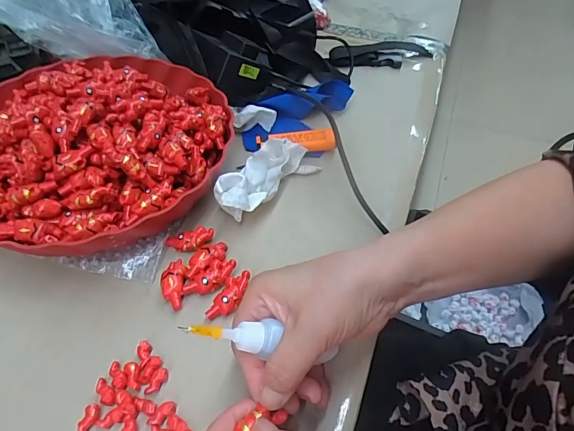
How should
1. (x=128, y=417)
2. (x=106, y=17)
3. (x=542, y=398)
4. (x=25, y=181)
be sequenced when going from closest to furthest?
(x=542, y=398) < (x=128, y=417) < (x=25, y=181) < (x=106, y=17)

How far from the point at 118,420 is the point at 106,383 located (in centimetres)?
2.6

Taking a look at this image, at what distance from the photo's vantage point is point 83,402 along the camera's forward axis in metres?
0.253

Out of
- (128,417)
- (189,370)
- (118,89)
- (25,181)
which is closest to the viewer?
(128,417)

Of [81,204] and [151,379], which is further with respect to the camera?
[81,204]

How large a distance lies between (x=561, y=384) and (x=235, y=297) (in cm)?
19.8

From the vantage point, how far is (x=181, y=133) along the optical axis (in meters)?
0.347

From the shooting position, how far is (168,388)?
0.260 m

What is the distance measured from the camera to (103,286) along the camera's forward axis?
1.016 feet

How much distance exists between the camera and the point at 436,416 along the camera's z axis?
315 millimetres

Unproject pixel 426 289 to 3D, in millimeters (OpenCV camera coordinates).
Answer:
(91, 49, 259)

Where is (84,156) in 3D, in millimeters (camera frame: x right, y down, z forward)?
(-156, -45, 302)

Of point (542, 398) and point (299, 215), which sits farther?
point (299, 215)

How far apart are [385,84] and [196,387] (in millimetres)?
403

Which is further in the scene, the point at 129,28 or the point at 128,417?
the point at 129,28

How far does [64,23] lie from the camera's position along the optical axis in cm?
39.2

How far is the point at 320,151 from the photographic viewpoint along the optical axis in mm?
406

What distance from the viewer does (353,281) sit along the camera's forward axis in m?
0.223

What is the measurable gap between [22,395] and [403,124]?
42.1cm

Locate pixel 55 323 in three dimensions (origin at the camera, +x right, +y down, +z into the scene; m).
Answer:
(-0.169, 0.079, 0.289)

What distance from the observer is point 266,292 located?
0.239 meters

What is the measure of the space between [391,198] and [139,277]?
24.1 centimetres

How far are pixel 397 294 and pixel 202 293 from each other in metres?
0.144
